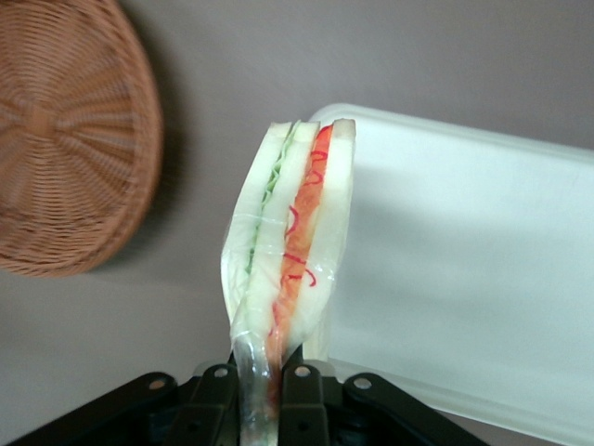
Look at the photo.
Input: Quick one: the spot at pixel [167, 48] nearer the lens than the sandwich located at [290, 245]? (yes/no)
Output: no
Input: Which would the camera see as farther away: the spot at pixel [334, 50] or the spot at pixel [272, 127]?
Output: the spot at pixel [334, 50]
Input: please estimate depth for the spot at pixel [200, 258]
In cm, please.
Output: 37 cm
Input: Compute the depth of the tray located at [464, 269] in camera coordinates. In cm, please.
Output: 33 cm
Input: Q: distance between the tray located at [464, 269] and the sandwich located at [290, 245] in cm?
Output: 25 cm
Input: Would you say the spot at pixel [448, 212] or the spot at pixel [63, 348] is farther from the camera?
Output: the spot at pixel [63, 348]
